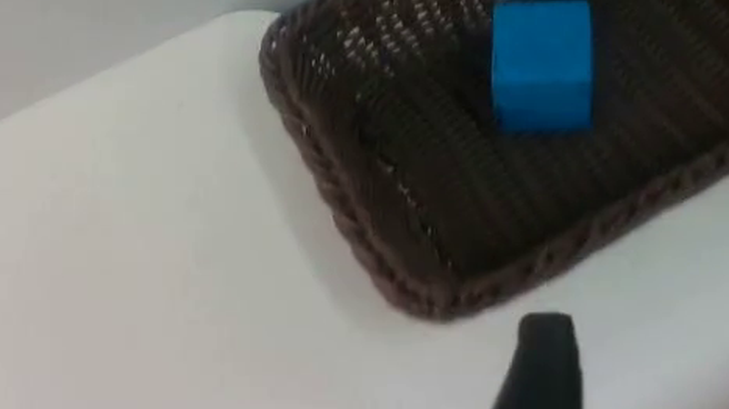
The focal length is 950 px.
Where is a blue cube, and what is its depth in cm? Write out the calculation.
Pixel: (540, 69)
Endpoints: (542, 2), (542, 131)
Span in the image = 131 - 2 = 129 px
Real span ~ 6.8 cm
Depth = focal length * real span / span in the image = 950 * 6.8 / 129 = 50.1 cm
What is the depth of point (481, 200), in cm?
49.2
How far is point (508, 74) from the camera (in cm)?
46.6
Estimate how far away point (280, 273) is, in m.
0.497
